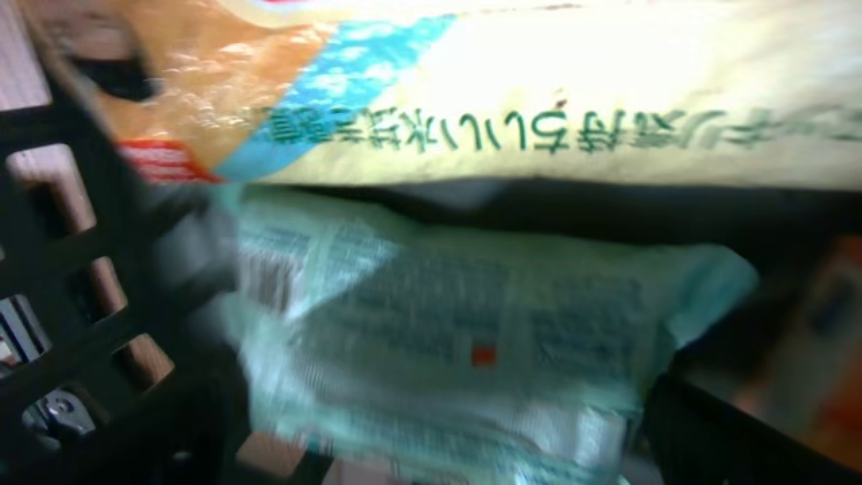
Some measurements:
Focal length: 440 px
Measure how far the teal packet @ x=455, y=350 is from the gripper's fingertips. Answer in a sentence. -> The straight-line distance between the gripper tips and the teal packet @ x=455, y=350 is 1.6 centimeters.
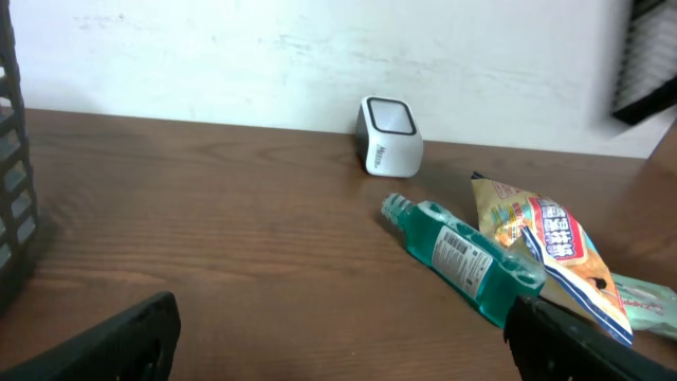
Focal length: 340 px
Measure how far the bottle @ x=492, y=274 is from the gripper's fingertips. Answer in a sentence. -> The straight-line distance between the gripper tips and the bottle @ x=492, y=274 is 25.6 centimeters.
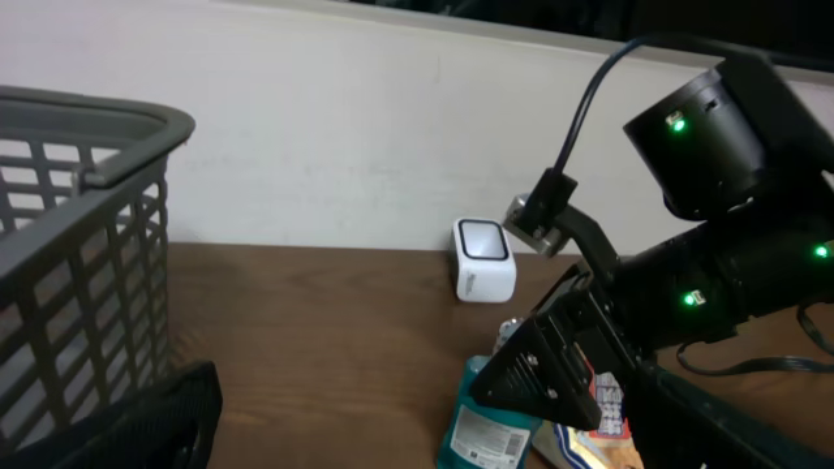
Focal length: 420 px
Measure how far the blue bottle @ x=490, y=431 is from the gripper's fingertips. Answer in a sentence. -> The straight-line distance between the gripper tips and the blue bottle @ x=490, y=431 is 28.1 centimeters.
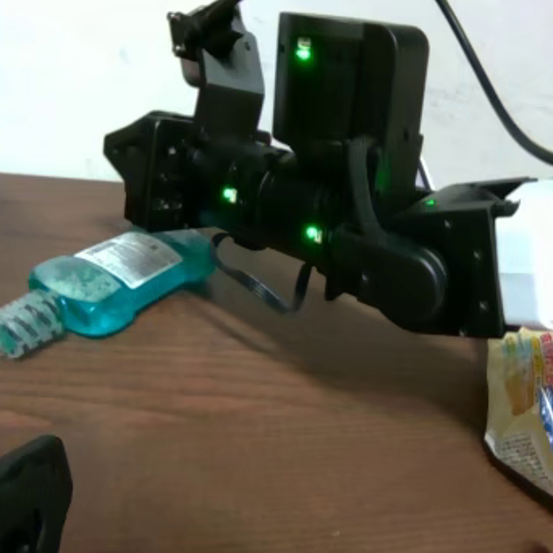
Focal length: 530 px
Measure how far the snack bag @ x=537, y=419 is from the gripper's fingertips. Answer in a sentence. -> The straight-line distance between the gripper tips and the snack bag @ x=537, y=419 is 23.6 centimeters.
